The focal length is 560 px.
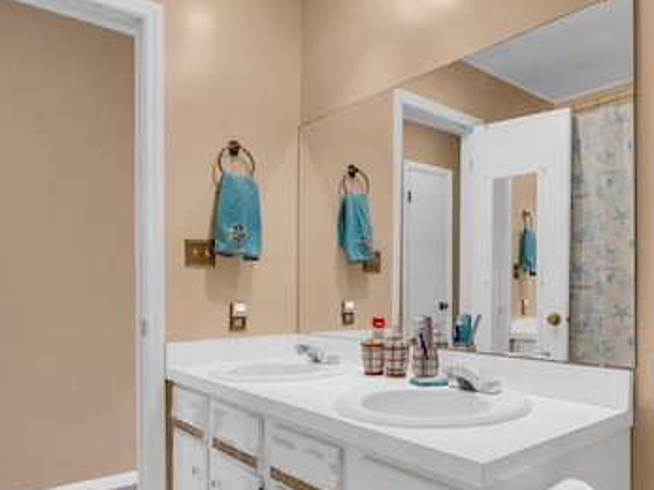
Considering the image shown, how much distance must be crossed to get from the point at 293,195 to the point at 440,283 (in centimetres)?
102

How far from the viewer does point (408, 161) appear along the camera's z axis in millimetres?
2103

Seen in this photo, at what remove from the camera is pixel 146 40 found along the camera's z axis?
2415 mm

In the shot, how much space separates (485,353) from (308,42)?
1735mm

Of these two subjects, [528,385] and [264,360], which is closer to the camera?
[528,385]

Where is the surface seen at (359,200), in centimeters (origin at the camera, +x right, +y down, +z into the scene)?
(15, -18, 238)

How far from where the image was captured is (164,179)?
7.82 ft

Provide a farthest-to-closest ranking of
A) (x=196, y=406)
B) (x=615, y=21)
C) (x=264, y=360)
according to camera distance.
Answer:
(x=264, y=360) → (x=196, y=406) → (x=615, y=21)

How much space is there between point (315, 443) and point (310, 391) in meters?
0.28

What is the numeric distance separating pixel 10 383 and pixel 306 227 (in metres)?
1.69

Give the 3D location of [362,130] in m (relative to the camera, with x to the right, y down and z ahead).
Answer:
(0.16, -0.46, 2.36)

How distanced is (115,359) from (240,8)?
198 centimetres

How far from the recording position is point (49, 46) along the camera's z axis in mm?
3242

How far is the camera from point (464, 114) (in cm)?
186

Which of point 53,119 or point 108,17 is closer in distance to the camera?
point 108,17

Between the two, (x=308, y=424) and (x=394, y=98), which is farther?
(x=394, y=98)

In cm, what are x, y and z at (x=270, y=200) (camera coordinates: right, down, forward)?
(-24, -19, 265)

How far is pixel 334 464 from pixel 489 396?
458 mm

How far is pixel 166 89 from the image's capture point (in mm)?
2414

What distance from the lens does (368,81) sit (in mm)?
2350

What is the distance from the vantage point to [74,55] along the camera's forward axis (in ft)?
10.9

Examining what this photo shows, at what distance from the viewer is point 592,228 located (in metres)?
1.46

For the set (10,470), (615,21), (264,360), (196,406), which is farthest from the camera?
(10,470)
